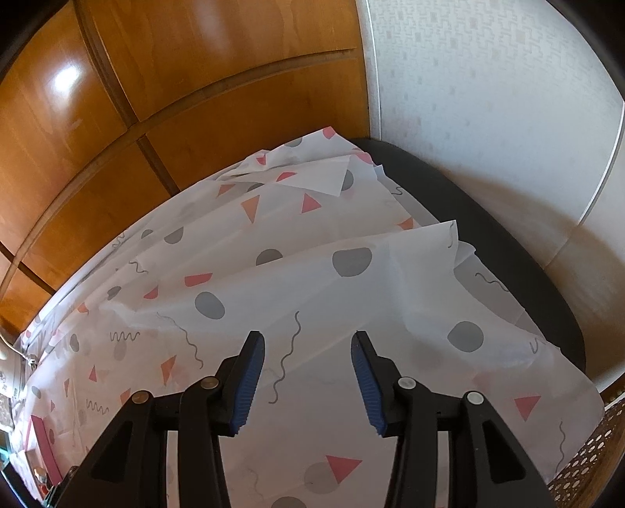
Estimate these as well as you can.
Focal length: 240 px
I want the one farther from the camera, the point at (410, 304) or the point at (184, 82).
A. the point at (184, 82)
B. the point at (410, 304)
A. the point at (184, 82)
depth of the point at (368, 133) relative to the point at (233, 283), how much more
A. 227 millimeters
B. 90 millimeters
C. 57 millimeters
D. 143 millimeters
A. 227 millimeters
Work out how far the point at (377, 92) is from the camera's viewpoint.
A. 1510 millimeters
B. 920 millimeters
C. 560 millimeters
D. 341 millimeters
D. 341 millimeters
Say the depth of the point at (446, 229).
A. 41 millimeters
B. 190 millimeters
C. 69 millimeters
D. 114 millimeters
B. 190 millimeters
